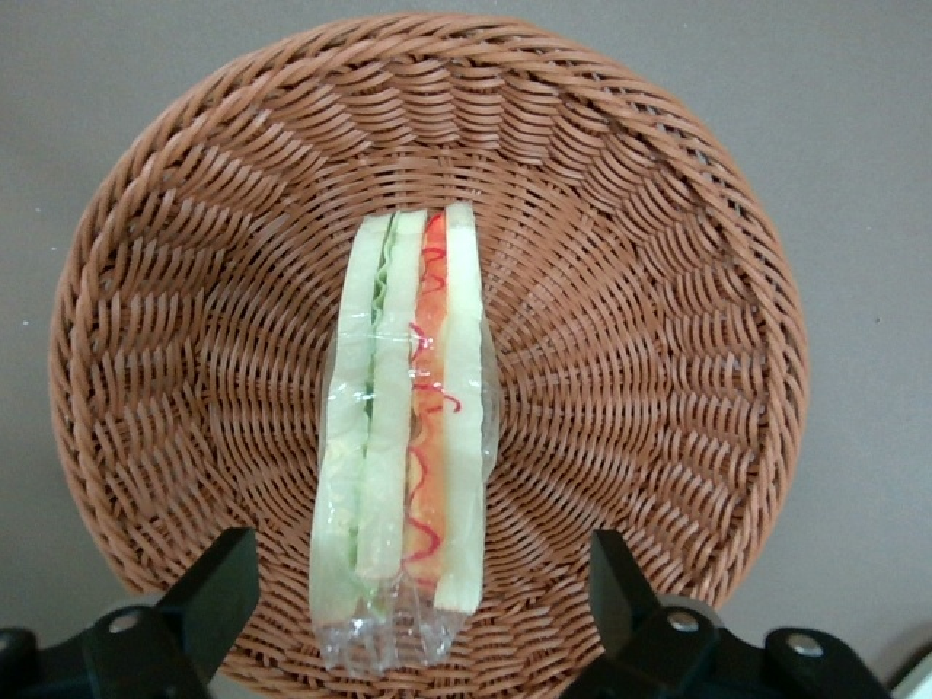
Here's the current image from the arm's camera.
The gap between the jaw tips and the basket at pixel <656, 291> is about 154 millimetres.
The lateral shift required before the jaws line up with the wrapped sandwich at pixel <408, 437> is 6 millimetres left.
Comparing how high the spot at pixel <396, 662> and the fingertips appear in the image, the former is lower.
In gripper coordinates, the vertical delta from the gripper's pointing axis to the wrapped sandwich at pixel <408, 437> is 27 millimetres up.
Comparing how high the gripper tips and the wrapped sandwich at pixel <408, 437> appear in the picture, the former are lower.
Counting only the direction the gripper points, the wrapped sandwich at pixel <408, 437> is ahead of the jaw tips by 10 millimetres.
